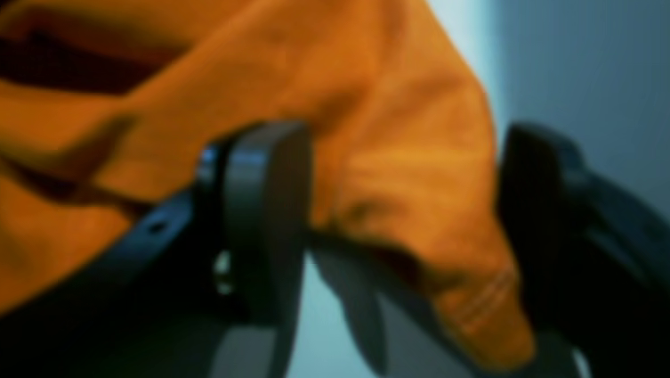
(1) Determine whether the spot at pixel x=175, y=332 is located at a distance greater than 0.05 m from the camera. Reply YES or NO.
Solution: YES
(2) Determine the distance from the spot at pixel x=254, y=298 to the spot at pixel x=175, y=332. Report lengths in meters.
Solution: Roughly 0.015 m.
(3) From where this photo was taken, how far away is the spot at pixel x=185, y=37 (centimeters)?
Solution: Its depth is about 11.0 cm.
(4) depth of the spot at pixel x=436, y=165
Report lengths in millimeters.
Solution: It's 92 mm away.
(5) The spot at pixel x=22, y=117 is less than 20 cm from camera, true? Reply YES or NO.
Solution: YES
